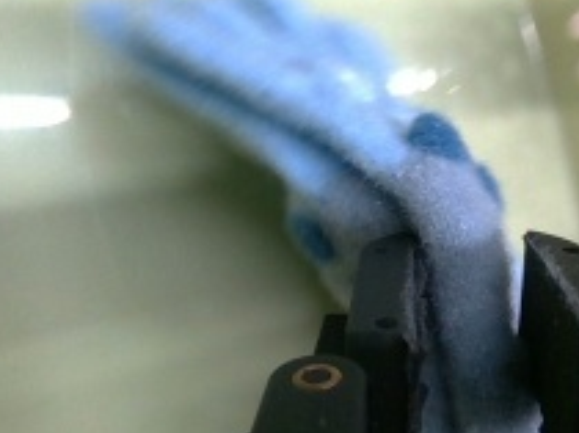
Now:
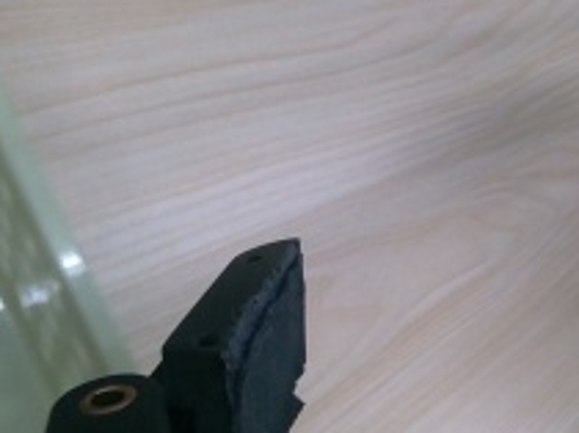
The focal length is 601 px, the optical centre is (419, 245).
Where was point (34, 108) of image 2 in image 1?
out of view
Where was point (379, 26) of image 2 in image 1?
out of view
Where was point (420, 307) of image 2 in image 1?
out of view
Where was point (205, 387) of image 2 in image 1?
on the gripper
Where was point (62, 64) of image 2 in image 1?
out of view
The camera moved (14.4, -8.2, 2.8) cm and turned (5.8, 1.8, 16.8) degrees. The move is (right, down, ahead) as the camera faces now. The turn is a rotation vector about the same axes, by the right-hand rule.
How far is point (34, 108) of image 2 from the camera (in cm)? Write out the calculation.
Same point in image 1: out of view, so can't triangulate
Depth ~ 22.7 cm
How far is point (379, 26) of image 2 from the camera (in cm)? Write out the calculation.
Same point in image 1: out of view, so can't triangulate
Depth ~ 33.7 cm
